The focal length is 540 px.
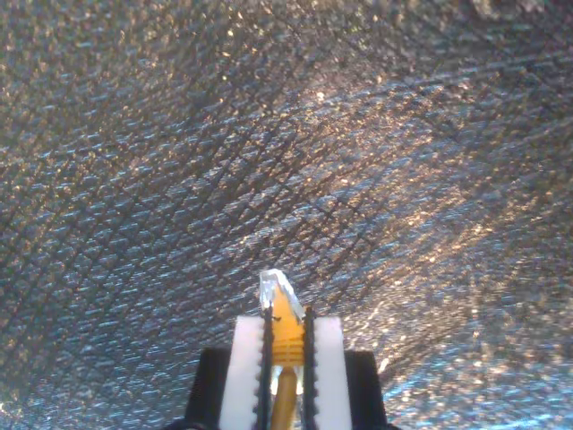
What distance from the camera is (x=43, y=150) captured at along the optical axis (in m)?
0.259

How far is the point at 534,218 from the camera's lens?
26.4cm

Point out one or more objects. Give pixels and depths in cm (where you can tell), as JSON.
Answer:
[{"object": "yellow cable", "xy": [287, 345]}, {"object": "black mat", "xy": [269, 134], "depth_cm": 25.7}]

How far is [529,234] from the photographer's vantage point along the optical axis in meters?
0.266

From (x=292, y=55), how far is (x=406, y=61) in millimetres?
53

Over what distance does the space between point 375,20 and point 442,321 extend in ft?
0.486

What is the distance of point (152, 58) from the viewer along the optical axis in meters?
0.251

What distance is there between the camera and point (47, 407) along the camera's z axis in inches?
11.18

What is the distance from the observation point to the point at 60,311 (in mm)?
273

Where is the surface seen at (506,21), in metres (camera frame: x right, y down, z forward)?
(0.097, -0.087, 0.249)

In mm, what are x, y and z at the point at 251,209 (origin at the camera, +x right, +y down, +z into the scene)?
(-20, -2, 263)

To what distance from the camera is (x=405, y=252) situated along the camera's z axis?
0.877 ft

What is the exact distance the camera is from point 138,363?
0.913ft

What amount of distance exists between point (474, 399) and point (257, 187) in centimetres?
15.5

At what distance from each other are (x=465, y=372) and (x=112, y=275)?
0.183 m
